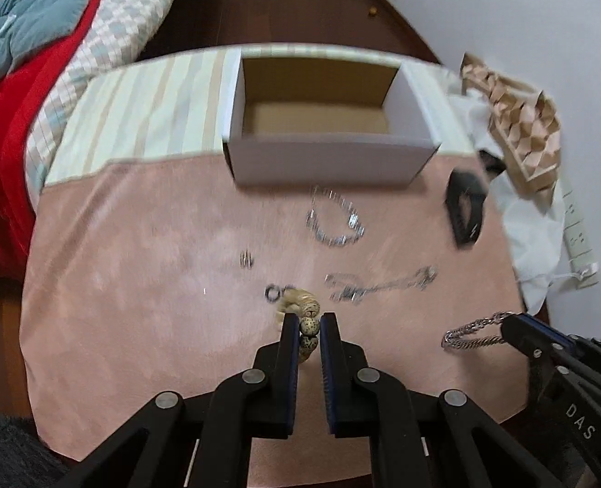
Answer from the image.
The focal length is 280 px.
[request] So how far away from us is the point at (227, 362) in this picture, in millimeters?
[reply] The depth is 202 millimeters.
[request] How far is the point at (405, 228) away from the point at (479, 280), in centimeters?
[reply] approx 9.8 centimeters
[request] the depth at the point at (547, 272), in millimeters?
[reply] Close to 512 millimeters.
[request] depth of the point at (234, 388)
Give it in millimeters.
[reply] 70 millimeters, roughly.
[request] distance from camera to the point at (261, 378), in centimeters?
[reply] The point at (261, 378) sits about 7.6 centimeters away.
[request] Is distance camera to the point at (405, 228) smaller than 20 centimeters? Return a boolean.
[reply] false
